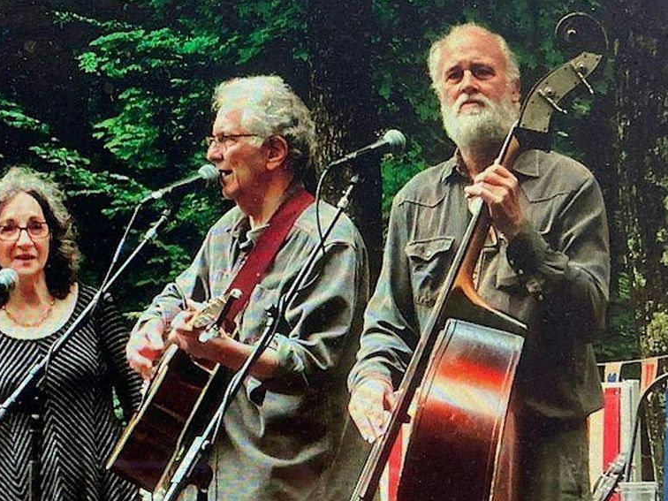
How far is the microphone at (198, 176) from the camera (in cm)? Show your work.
Opposite edges: (148, 196), (220, 171)
True size across the line of sight ≈ 32.4 cm
Apparent size = sqrt((220 - 148)^2 + (196 - 171)^2) = 76 px
Focal length ≈ 1370 px
Distance from the camera = focal length * true size / apparent size = 1370 * 32.4 / 76 = 584.1 cm
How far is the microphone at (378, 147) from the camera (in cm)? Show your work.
Opposite edges: (328, 163), (406, 146)
True size across the line of sight ≈ 33.4 cm
Apparent size = sqrt((406 - 328)^2 + (163 - 146)^2) = 80 px
Distance from the camera = focal length * true size / apparent size = 1370 * 33.4 / 80 = 572.0 cm
